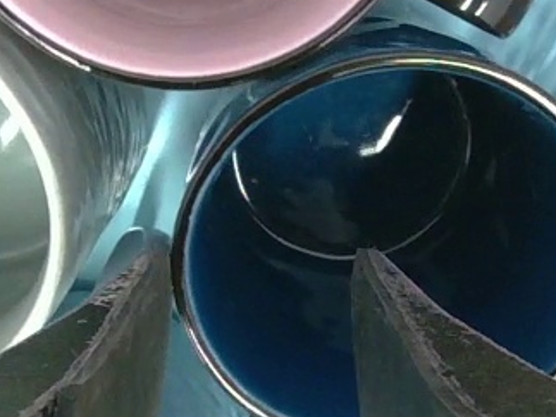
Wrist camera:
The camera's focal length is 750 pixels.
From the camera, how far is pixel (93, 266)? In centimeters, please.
23.3 cm
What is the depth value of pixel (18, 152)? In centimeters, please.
21.9 cm
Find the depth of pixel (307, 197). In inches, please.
8.8 in
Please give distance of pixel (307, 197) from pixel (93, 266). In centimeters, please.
7.0 cm
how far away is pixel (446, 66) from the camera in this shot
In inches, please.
5.2 in
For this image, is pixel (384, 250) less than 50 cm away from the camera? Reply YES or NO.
YES
